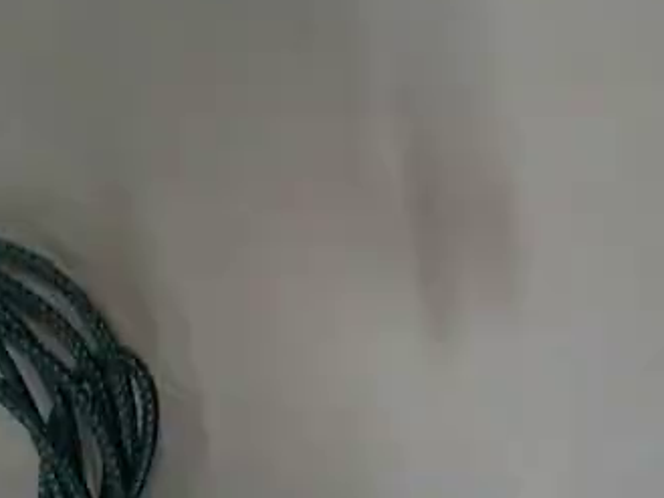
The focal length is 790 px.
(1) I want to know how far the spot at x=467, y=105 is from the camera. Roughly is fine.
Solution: 231 millimetres
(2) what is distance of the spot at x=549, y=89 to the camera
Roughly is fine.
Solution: 228 millimetres
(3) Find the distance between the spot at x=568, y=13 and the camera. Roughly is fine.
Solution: 226 millimetres
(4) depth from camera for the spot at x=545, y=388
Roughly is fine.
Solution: 235 millimetres
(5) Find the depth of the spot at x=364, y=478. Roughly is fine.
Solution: 243 millimetres
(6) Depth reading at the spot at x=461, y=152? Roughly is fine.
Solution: 232 millimetres
